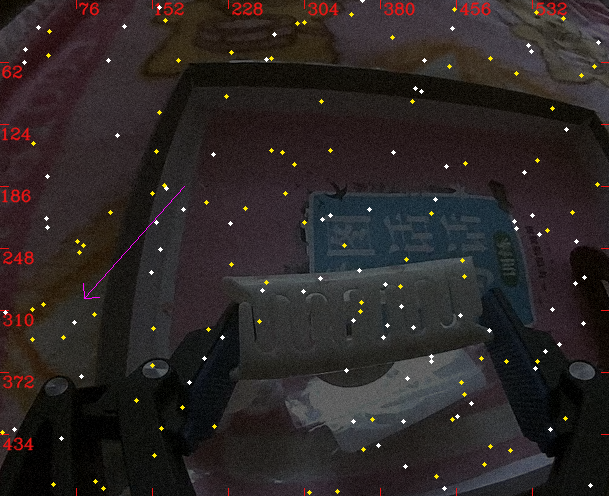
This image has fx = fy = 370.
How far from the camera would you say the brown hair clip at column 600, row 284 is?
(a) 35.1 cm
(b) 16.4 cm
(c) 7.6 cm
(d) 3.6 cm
(b) 16.4 cm
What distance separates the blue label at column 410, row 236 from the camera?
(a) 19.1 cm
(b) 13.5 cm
(a) 19.1 cm
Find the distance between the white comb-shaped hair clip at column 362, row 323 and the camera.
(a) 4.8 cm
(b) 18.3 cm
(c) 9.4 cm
(c) 9.4 cm
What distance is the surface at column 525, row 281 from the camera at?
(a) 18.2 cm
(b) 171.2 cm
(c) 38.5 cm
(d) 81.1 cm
(a) 18.2 cm
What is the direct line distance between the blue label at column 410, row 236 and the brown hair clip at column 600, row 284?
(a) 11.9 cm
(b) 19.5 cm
(a) 11.9 cm
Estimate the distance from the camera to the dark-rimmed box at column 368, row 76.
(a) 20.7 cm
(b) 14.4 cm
(a) 20.7 cm
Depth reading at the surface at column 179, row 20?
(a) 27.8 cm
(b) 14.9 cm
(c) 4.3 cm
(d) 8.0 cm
(a) 27.8 cm
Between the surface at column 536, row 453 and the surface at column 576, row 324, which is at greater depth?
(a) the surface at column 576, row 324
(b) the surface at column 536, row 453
(a) the surface at column 576, row 324
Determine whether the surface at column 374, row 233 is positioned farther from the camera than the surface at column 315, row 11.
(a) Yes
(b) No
(b) No
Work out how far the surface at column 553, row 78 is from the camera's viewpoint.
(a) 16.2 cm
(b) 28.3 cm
(b) 28.3 cm
